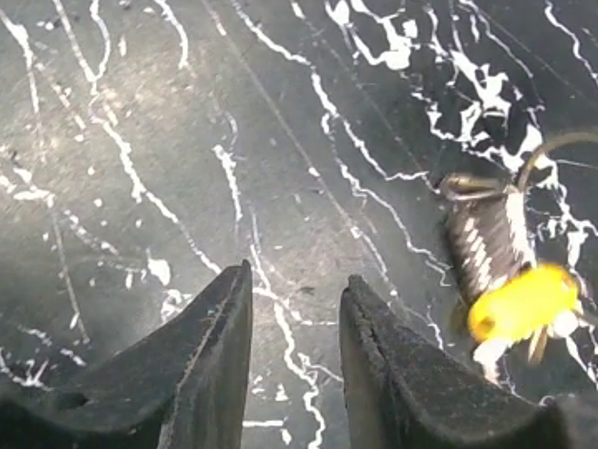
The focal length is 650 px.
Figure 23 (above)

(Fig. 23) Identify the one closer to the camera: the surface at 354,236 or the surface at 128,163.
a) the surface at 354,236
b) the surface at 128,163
b
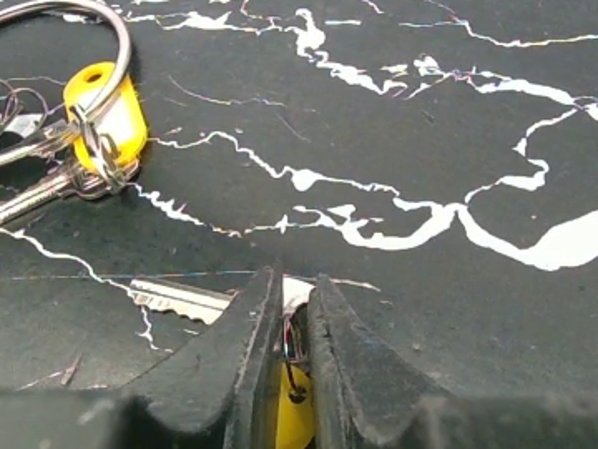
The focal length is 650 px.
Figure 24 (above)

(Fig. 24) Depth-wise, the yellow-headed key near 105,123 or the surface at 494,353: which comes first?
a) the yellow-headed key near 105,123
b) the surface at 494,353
b
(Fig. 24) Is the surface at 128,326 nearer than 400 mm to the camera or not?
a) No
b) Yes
b
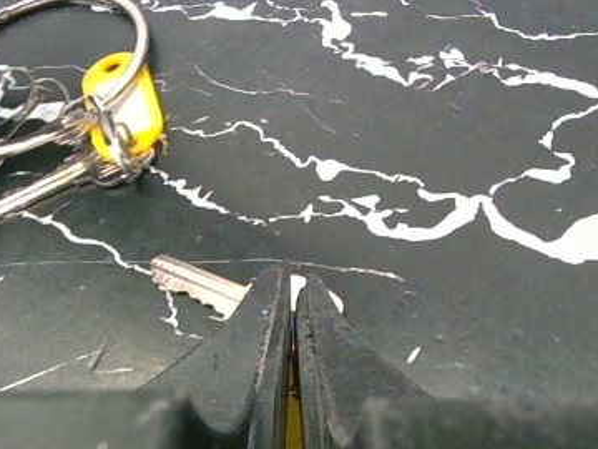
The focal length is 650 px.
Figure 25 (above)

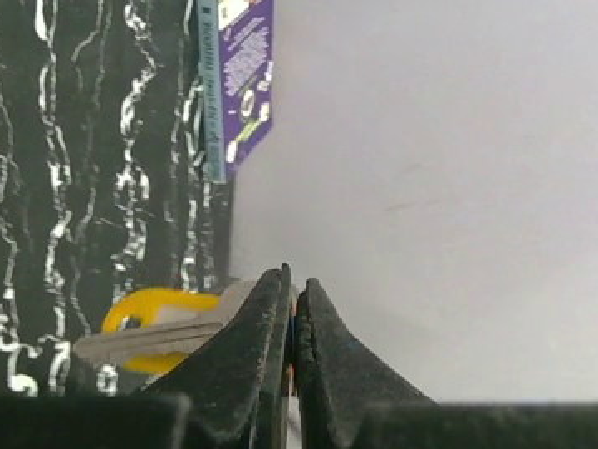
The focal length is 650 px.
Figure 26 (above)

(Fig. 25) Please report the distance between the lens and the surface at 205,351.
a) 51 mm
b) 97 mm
b
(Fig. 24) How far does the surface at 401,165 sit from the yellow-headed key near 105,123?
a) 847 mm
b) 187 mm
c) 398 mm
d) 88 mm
d
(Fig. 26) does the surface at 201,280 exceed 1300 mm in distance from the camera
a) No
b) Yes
a
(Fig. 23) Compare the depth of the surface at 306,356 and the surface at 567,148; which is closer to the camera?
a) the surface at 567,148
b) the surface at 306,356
b
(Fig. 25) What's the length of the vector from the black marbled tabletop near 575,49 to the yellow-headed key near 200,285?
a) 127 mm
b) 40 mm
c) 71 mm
a
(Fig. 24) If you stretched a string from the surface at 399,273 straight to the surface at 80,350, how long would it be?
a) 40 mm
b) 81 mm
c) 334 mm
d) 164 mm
b
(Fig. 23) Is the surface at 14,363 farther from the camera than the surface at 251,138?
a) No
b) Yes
a
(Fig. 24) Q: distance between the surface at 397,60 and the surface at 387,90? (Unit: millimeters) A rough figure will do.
13 mm
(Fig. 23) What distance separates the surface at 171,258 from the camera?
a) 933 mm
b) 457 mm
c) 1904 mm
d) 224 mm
d
